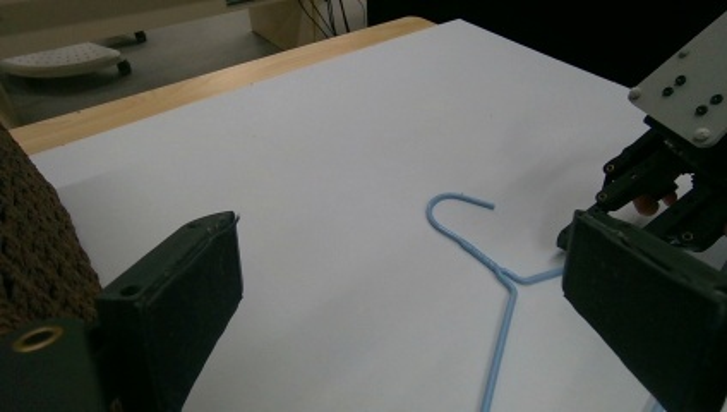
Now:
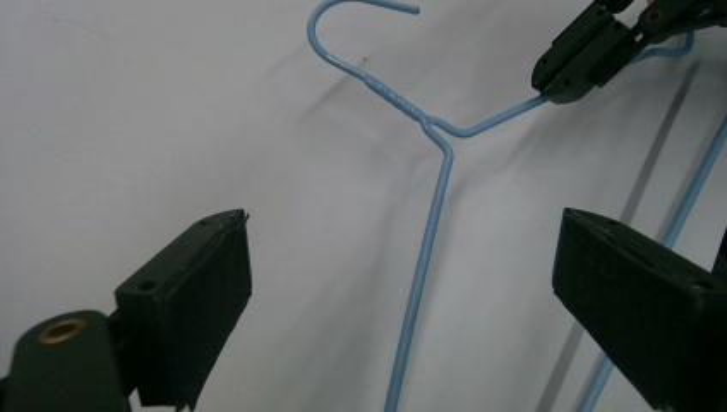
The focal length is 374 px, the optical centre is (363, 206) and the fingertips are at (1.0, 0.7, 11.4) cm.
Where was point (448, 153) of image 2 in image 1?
[513, 291]
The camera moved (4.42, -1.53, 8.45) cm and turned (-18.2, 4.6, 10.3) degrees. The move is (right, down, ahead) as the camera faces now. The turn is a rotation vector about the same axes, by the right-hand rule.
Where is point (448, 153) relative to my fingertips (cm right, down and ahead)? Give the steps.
Same point in image 1: (513, 291)
Lens distortion: small
With the camera's turn undone = (513, 291) rotated by (18.2, -4.6, -10.3) degrees = (480, 146)
Shift in x = 480 - 448 = 32 px
Pixels from centre = 480 - 363 = 117 px
Depth = (focal length * move right - pixels from centre * move ahead) / shift = (374 * 4.42 - 117 * 8.45) / 32 = (1653.08 - 988.65) / 32 = 664.43 / 32 = 20.8 cm
Right of the camera = (x - centre x) * depth / focal length = (448 - 363) * 20.8 / 374 = 4.7 cm
Down from the camera = (y - centre y) * depth / focal length = (153 - 206) * 20.8 / 374 = -2.9 cm
Offset = (right, down, depth) - fingertips = (4.7, -2.9, 20.8) - (1.0, 0.7, 11.4) = (3.7, -3.6, 9.4) cm
Between the fingers? no
